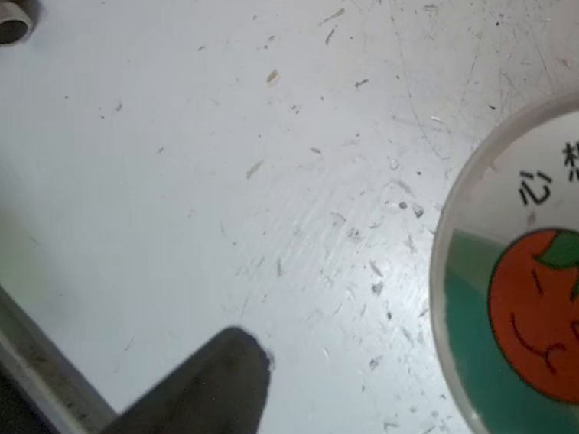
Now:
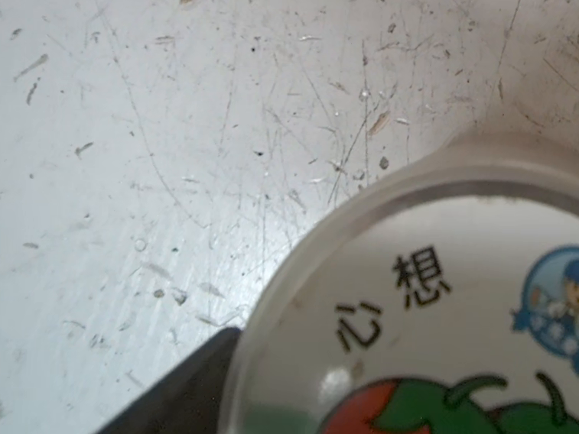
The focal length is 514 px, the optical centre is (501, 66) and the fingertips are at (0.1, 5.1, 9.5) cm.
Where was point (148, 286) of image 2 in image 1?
[395, 197]
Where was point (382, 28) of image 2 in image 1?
out of view
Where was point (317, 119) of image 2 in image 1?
[542, 86]
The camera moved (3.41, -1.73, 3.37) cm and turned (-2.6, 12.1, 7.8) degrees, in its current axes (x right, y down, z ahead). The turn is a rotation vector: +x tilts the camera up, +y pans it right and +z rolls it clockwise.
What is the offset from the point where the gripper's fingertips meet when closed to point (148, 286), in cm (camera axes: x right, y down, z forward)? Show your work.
In image 1: (395, 197)
Lens distortion: small
Without the rotation = (395, 197) rotated by (2.6, -12.1, -7.8) degrees = (296, 202)
Shift in x = 296 − 148 = 148 px
Pixels from centre = 296 − 501 = -205 px
Depth = (focal length × move right − pixels from centre × move ahead) / shift = (514 × 3.41 − (-205) × 3.37) / 148 = (1752.74 − (-690.85)) / 148 = 2443.59 / 148 = 16.5 cm
Right of the camera ≈ -11.4 cm
Down from the camera ≈ 6.6 cm
Offset = (right, down, depth) − fingertips = (-11.4, 6.6, 16.5) − (0.1, 5.1, 9.5) = (-11.5, 1.5, 7.0) cm
Is that point where the fingertips would close? no
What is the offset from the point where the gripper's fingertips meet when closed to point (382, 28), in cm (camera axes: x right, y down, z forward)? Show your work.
In image 1: out of view, so can't triangulate
Depth by eye ≈ 17.0 cm
Right of the camera = (x − centre x) × depth / focal length = (382 − 501) × 17.0 / 514 = -3.9 cm
Down from the camera = (y − centre y) × depth / focal length = (28 − 66) × 17.0 / 514 = -1.3 cm
Offset = (right, down, depth) − fingertips = (-3.9, -1.3, 17.0) − (0.1, 5.1, 9.5) = (-4.0, -6.4, 7.5) cm
Is that point where the fingertips would close? no
